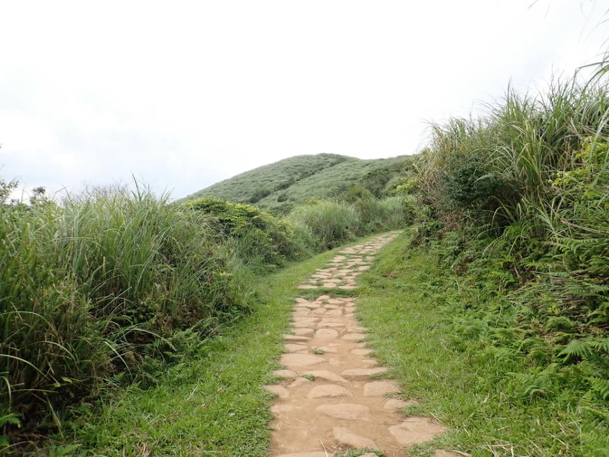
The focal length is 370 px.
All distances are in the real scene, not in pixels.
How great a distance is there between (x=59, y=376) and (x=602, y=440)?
3.14 m

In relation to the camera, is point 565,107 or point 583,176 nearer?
point 583,176

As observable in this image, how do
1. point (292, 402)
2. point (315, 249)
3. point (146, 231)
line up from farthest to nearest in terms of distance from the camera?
point (315, 249), point (146, 231), point (292, 402)

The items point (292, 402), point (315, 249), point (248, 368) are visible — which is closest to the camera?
point (292, 402)

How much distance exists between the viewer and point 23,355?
222cm

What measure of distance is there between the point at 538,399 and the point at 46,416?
10.1ft

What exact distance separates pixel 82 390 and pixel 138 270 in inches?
49.0

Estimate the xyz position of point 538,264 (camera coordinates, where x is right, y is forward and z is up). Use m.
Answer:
(2.41, 3.81, -0.37)

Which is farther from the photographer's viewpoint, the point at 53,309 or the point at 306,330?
the point at 306,330

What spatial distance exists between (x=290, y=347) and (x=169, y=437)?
186cm

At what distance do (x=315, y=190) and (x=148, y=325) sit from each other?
21.7 m

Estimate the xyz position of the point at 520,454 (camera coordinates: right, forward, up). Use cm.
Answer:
(115, 197, -120)

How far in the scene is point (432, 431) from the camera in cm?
229

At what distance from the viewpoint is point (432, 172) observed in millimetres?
6609

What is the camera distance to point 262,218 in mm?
8875

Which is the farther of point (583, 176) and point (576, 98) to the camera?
point (576, 98)

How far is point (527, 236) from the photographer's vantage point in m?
4.21

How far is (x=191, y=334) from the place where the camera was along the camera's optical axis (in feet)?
12.1

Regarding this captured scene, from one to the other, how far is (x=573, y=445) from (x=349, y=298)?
4159 mm

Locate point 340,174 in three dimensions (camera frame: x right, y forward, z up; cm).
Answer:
(290, 2950, 432)

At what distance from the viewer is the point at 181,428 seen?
2264 millimetres

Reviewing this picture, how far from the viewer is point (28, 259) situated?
7.88 feet

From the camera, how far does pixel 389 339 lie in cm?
394
